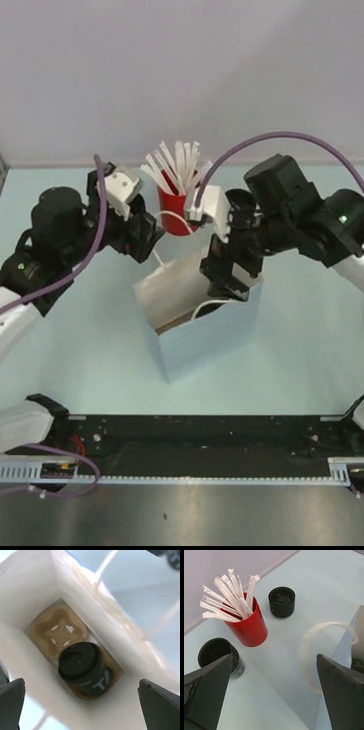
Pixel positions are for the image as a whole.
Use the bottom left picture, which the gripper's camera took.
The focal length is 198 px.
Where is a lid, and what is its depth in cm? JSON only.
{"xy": [76, 658], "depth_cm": 35.7}
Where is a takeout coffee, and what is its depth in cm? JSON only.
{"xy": [82, 670], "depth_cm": 34.0}
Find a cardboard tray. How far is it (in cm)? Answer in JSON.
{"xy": [51, 631], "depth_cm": 44.6}
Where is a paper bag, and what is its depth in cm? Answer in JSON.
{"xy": [10, 593], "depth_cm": 25.2}
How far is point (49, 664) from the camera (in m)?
0.405
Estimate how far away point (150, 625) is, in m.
0.462
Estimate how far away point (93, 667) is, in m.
0.342
